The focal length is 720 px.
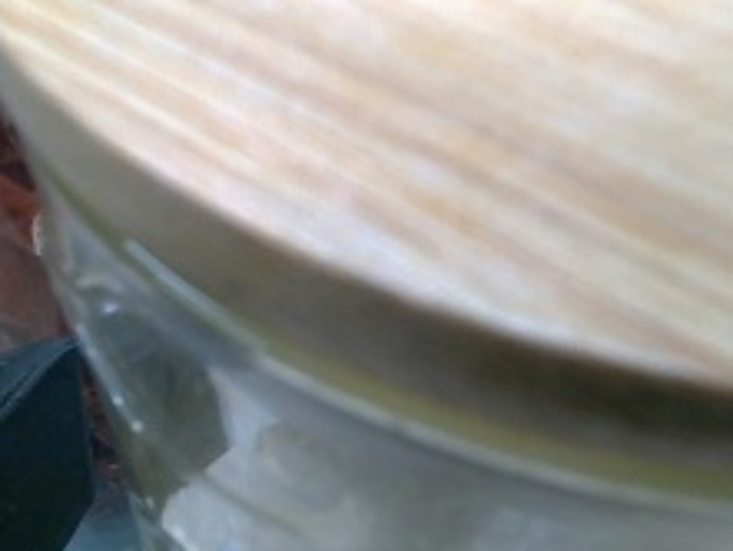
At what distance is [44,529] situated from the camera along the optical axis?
0.076 metres

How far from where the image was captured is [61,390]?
0.079m

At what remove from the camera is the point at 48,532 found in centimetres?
7.7

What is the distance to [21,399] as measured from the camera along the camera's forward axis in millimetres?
71

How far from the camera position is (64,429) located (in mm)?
79
